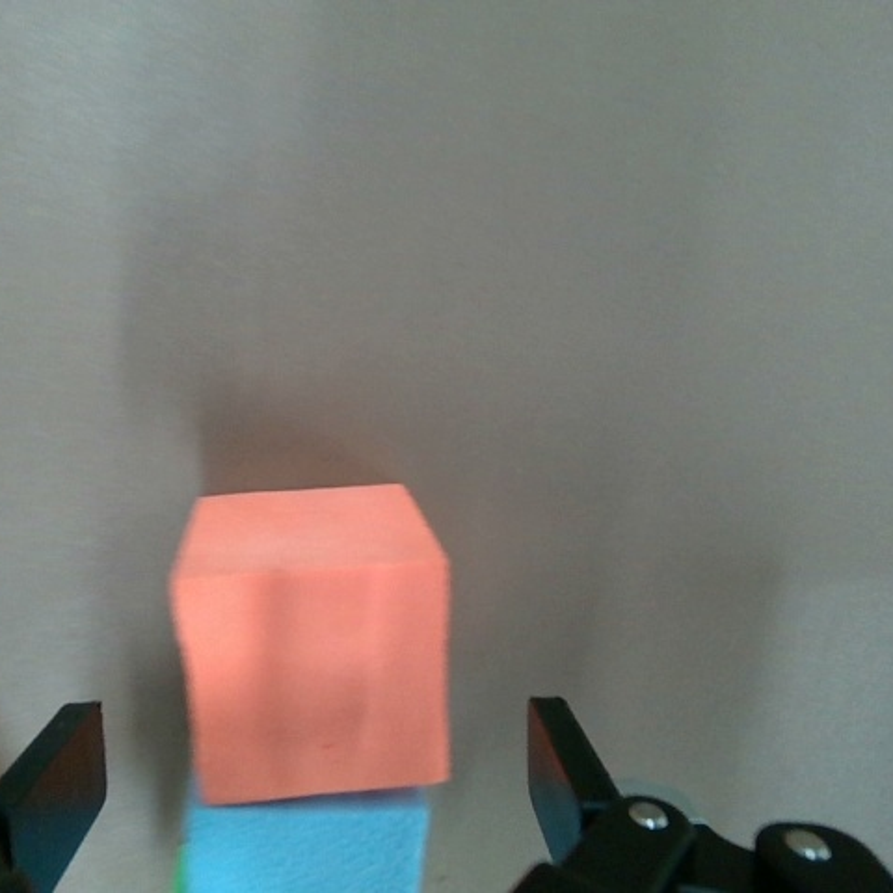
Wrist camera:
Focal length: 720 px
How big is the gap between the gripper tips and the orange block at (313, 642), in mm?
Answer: 16 millimetres
